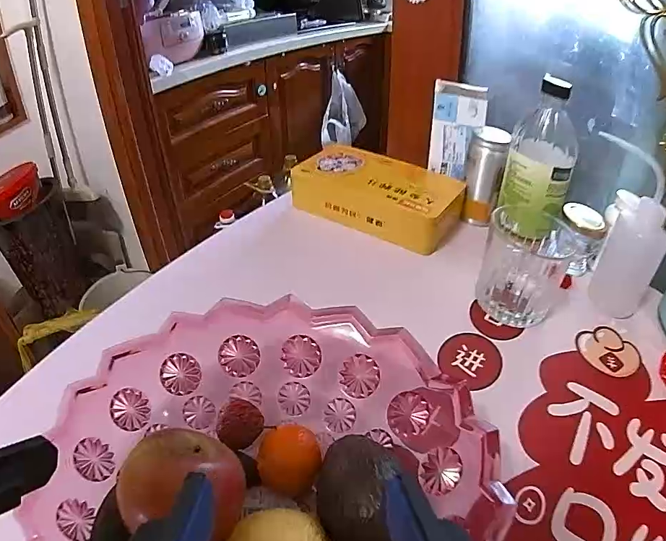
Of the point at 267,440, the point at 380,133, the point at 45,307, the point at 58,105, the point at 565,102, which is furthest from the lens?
the point at 380,133

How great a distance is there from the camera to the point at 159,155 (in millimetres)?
1101

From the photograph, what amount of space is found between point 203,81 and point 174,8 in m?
0.29

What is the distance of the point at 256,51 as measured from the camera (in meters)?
1.31

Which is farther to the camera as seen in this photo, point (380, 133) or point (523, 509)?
point (380, 133)

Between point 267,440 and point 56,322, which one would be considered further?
point 56,322

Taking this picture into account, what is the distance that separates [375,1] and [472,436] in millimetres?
2233

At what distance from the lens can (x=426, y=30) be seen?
49.3 cm

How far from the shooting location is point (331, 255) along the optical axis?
45.9cm

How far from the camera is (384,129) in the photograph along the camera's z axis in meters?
2.15

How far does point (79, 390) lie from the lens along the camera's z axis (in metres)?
0.24

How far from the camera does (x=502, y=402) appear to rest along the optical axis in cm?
32.1

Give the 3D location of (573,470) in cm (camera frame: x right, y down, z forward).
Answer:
(18.6, 13.8, 27.2)

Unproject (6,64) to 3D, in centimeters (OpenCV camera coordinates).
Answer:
(-97.0, -72.1, 99.7)

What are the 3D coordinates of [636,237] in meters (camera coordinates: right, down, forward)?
(0.291, -0.048, 0.356)

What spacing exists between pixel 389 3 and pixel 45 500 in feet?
7.63

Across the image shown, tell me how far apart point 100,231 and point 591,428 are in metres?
1.39

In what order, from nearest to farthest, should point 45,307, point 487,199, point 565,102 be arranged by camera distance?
point 565,102, point 487,199, point 45,307

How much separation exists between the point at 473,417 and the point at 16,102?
4.967ft

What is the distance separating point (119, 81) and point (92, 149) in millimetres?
301

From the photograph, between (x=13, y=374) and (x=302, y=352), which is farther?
(x=13, y=374)

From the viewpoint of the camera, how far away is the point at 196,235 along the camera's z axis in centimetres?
138.2

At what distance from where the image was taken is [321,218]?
51.2 cm
